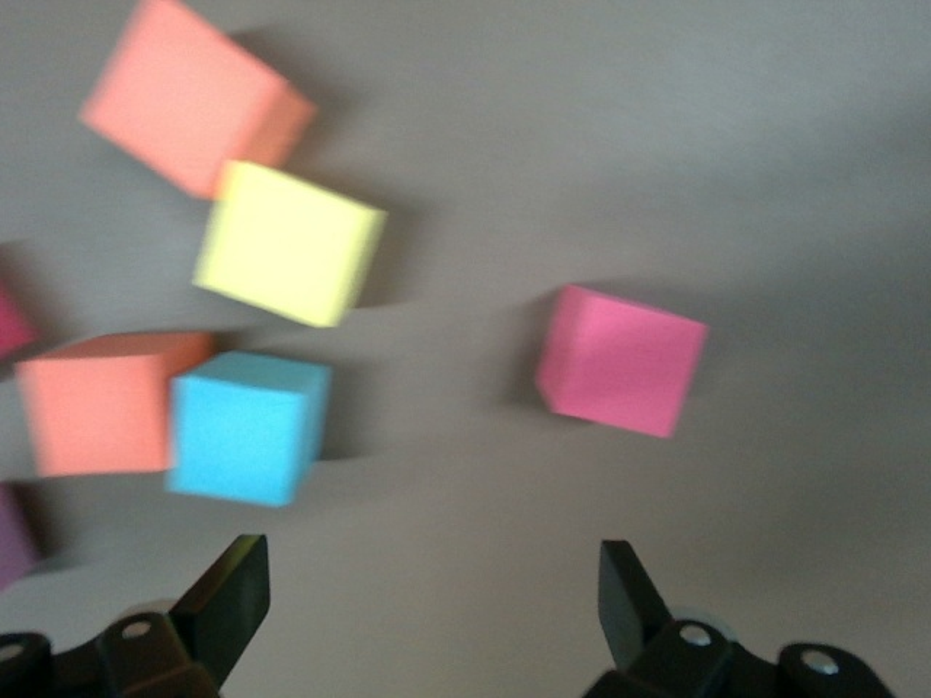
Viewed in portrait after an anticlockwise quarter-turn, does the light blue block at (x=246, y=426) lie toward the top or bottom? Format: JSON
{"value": "bottom"}
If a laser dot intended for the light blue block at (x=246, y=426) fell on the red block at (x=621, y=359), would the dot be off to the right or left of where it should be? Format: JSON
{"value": "right"}
